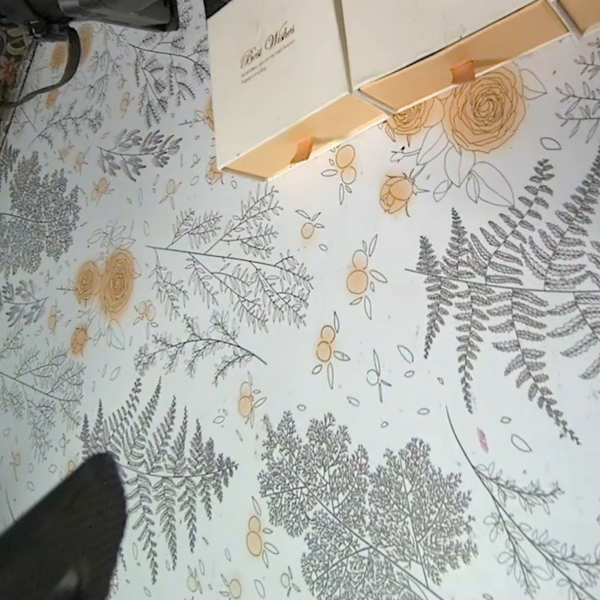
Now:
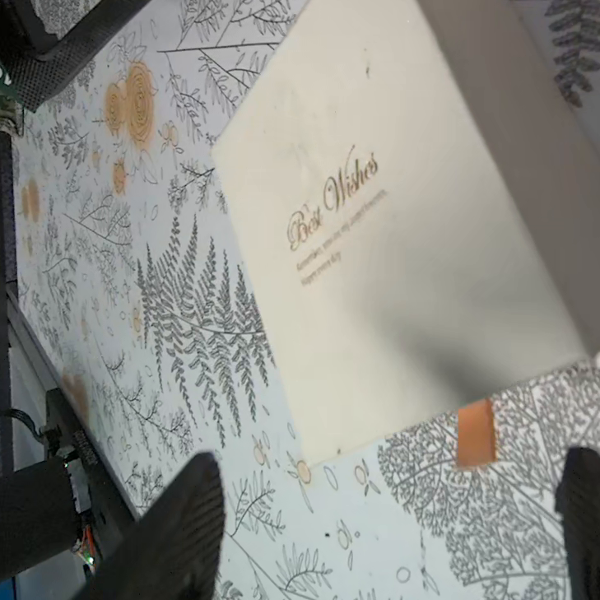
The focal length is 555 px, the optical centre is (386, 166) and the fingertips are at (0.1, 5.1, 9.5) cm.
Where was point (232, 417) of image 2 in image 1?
[169, 553]
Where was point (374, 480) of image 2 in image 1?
[295, 582]
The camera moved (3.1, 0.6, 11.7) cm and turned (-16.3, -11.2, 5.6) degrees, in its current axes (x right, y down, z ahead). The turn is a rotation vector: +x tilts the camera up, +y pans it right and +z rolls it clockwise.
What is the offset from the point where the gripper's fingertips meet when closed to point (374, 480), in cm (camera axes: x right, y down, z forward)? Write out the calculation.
Match in image 1: (295, 582)
Lens distortion: small, but non-square pixels can throw off triangulation
Estimated depth ≈ 18.0 cm
Right of the camera ≈ -0.4 cm
Down from the camera ≈ 9.5 cm
From the fingertips = (right, down, depth) − fingertips = (-0.4, 9.5, 18.0) − (0.1, 5.1, 9.5) = (-0.5, 4.4, 8.5) cm
Would the fingertips close on that exact spot? no
